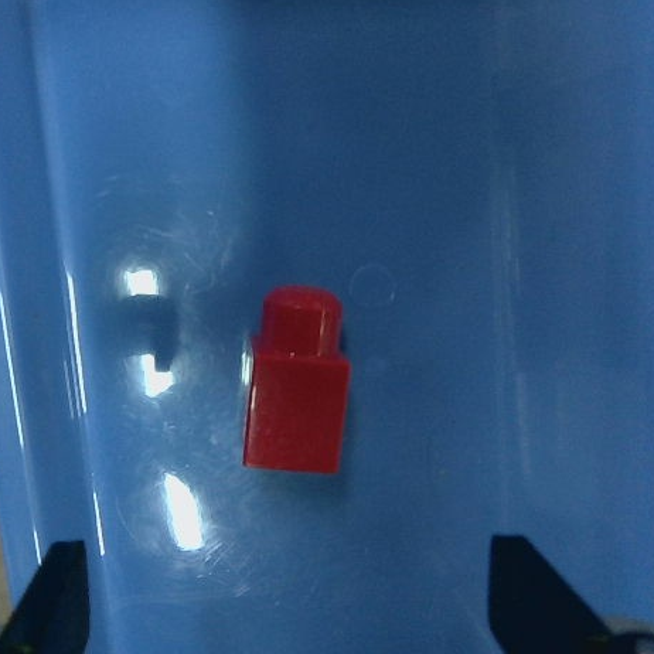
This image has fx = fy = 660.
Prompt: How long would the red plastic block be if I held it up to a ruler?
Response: 6.0 cm

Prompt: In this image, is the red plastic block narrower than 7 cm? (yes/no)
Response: Yes

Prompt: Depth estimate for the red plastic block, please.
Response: 20.8 cm

